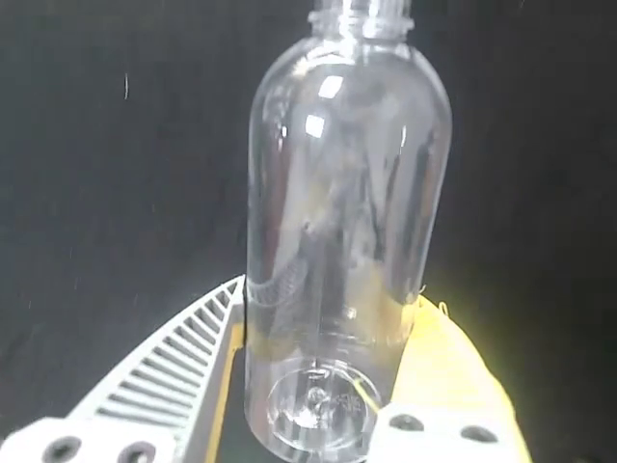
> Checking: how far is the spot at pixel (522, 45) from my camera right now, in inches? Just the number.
11.2
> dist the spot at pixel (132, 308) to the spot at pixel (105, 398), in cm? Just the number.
24.3
